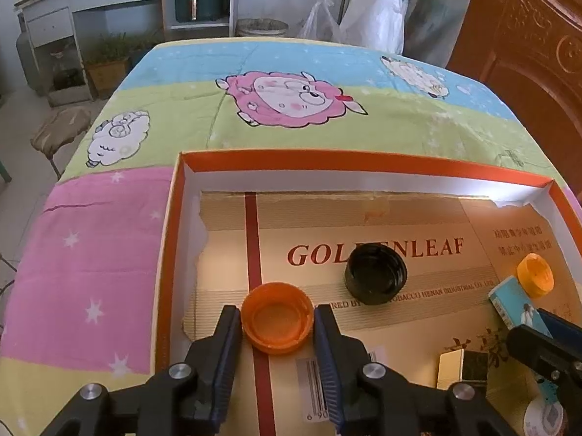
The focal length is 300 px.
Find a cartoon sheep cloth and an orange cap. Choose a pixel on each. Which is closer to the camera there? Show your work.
Cartoon sheep cloth: at (117, 138), depth ≈ 20.2 cm
Orange cap: at (278, 317), depth ≈ 12.5 cm
Compare the depths: 12.5 < 20.2
Closer to the camera: orange cap
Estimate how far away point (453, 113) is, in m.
0.281
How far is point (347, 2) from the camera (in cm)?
132.7
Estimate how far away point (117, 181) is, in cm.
17.4
